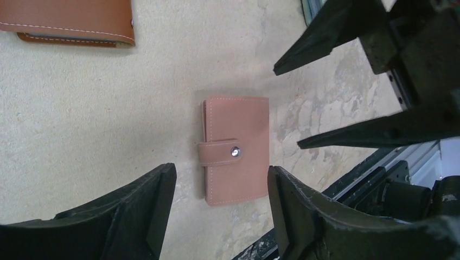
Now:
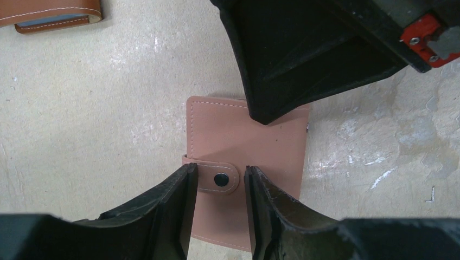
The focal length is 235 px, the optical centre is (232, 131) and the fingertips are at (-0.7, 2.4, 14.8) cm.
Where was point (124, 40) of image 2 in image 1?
[148, 68]
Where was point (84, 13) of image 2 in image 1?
[120, 40]
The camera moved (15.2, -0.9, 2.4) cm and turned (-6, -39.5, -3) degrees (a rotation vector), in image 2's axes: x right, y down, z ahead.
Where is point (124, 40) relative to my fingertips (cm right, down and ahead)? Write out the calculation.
In image 1: (148, 68)
Lens distortion: small
With the camera's turn undone = (148, 68) rotated by (6, 39.5, 3) degrees = (321, 39)
Disparity in x = 321 - 124 = 197 px
Pixels from centre = 321 - 232 = 89 px
Depth = (focal length * move right - pixels from centre * move ahead) / disparity = (235 * 15.2 - 89 * 2.4) / 197 = (3572 - 213.6) / 197 = 3358.4 / 197 = 17.0 cm
Right of the camera ~ -8.0 cm
Down from the camera ~ -6.7 cm
From the fingertips = (right, down, depth) - fingertips = (-8.0, -6.7, 17.0) - (-0.7, 2.4, 14.8) = (-7.3, -9.1, 2.2) cm
Would the fingertips close on that exact spot? no
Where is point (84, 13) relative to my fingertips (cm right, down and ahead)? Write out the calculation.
In image 1: (120, 40)
Lens distortion: small
With the camera's turn undone = (120, 40) rotated by (6, 39.5, 3) degrees = (295, 15)
Disparity in x = 295 - 84 = 211 px
Pixels from centre = 295 - 232 = 63 px
Depth = (focal length * move right - pixels from centre * move ahead) / disparity = (235 * 15.2 - 63 * 2.4) / 211 = (3572 - 151.2) / 211 = 3420.8 / 211 = 16.2 cm
Right of the camera ~ -10.4 cm
Down from the camera ~ -8.2 cm
From the fingertips = (right, down, depth) - fingertips = (-10.4, -8.2, 16.2) - (-0.7, 2.4, 14.8) = (-9.7, -10.6, 1.4) cm
Would the fingertips close on that exact spot? no
